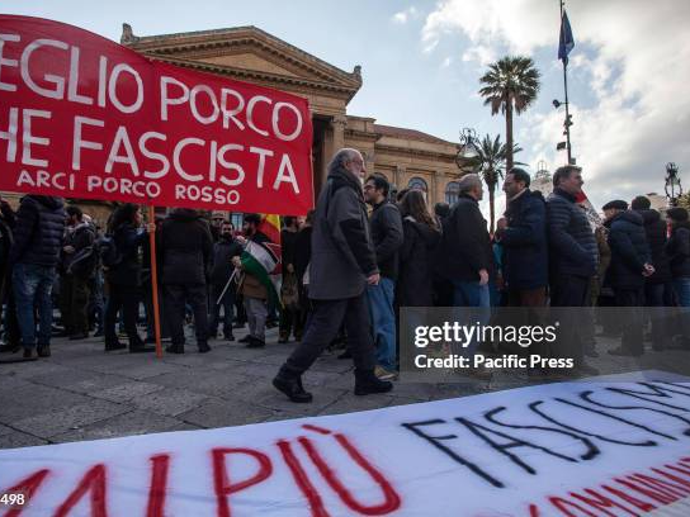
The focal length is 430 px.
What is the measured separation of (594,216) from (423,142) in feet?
102

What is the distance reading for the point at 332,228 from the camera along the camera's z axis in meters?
2.81

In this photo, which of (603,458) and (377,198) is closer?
(603,458)

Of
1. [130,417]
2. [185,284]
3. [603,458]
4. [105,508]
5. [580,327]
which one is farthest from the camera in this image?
[185,284]

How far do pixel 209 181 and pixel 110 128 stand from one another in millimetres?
890

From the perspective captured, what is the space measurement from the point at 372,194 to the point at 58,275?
512 centimetres

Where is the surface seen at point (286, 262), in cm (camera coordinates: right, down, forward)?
(-74, 5, 530)

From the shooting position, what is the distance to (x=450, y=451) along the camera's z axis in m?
1.93

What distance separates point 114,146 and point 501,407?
3.50 meters

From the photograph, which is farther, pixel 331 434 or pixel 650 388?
pixel 650 388

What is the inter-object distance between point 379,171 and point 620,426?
32.9 meters

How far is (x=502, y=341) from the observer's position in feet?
14.4

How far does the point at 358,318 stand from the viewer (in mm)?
2917

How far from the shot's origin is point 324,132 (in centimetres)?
2975

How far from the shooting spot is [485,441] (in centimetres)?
205

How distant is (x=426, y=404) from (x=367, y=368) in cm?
50

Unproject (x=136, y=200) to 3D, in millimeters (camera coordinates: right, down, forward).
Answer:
(-1783, -493, 3602)

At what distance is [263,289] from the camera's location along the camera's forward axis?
5000 mm

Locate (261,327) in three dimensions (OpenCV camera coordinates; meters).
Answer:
(-0.99, 0.82, 5.07)

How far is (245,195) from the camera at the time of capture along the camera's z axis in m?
3.98

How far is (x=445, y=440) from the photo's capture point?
6.75 feet

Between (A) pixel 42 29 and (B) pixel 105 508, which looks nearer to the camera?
(B) pixel 105 508

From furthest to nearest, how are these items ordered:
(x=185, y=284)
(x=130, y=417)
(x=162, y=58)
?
(x=162, y=58) > (x=185, y=284) > (x=130, y=417)
